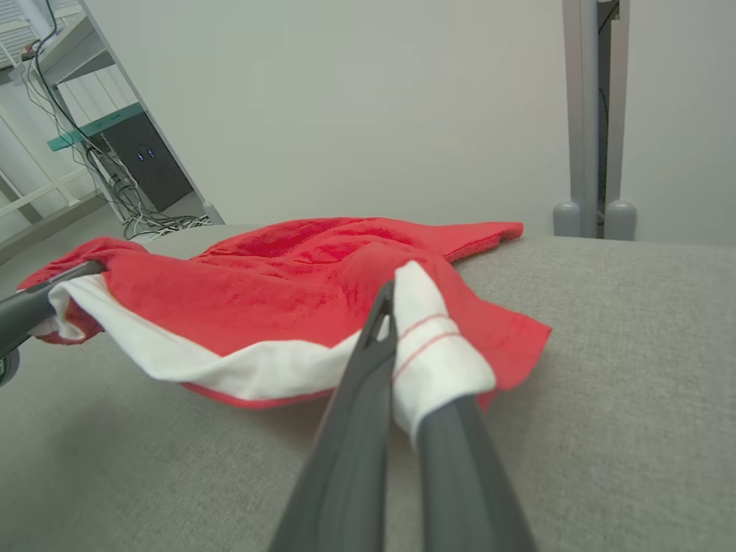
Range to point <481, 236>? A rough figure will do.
It's roughly 0.30 meters from the lens.
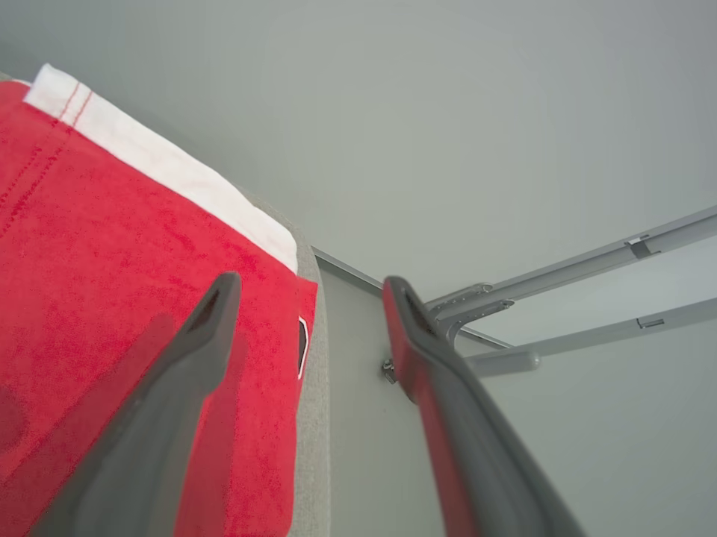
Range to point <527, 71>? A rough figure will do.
It's roughly 0.43 meters from the lens.
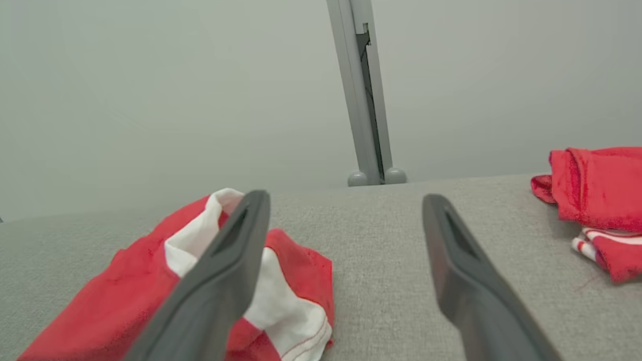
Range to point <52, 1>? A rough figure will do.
It's roughly 0.70 meters from the lens.
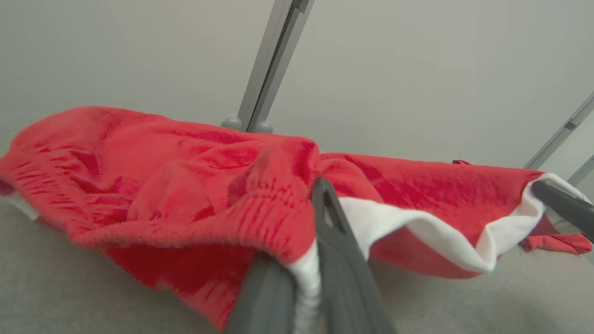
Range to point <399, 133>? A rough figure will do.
It's roughly 0.75 meters from the lens.
